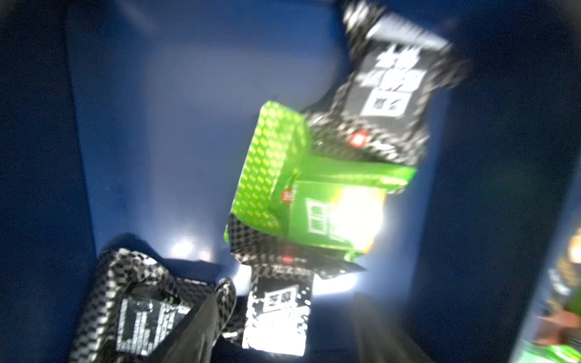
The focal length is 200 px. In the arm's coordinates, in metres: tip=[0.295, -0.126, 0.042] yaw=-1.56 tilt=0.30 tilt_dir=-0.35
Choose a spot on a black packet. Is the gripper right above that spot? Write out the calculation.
Black packet: pixel (279, 311)
Spot straight below the gripper: (285, 287)
Offset right in the image ≈ -0.003 m
Offset up in the image ≈ -0.012 m
Image right, in the arm's axes = (cos(yaw), sin(yaw)) = (cos(-1.56), sin(-1.56)) = (0.011, -1.000)
Image up, in the arm's axes = (-sin(yaw), cos(yaw)) = (1.000, 0.011)
Move = offset right × image right + offset up × image up = -0.003 × (0.011, -1.000) + (-0.012) × (1.000, 0.011) = (-0.012, 0.003) m
New position = tip + move = (0.295, -0.126) + (-0.012, 0.003) = (0.283, -0.123) m
Length of the move = √((-0.012)² + 0.003²) = 0.012 m
Lined up (within 0.02 m)? 0.012 < 0.02, so yes
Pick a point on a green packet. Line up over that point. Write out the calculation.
Green packet: pixel (314, 204)
Spot straight below the gripper: (285, 287)
Offset right in the image ≈ 0.013 m
Offset up in the image ≈ 0.042 m
Image right, in the arm's axes = (cos(yaw), sin(yaw)) = (cos(-1.56), sin(-1.56)) = (0.011, -1.000)
Image up, in the arm's axes = (-sin(yaw), cos(yaw)) = (1.000, 0.011)
Move = offset right × image right + offset up × image up = 0.013 × (0.011, -1.000) + 0.042 × (1.000, 0.011) = (0.042, -0.013) m
New position = tip + move = (0.295, -0.126) + (0.042, -0.013) = (0.337, -0.139) m
Length of the move = √(0.042² + (-0.013)²) = 0.044 m
Lined up to begin with (within 0.02 m)? 0.044 ≥ 0.02, so no
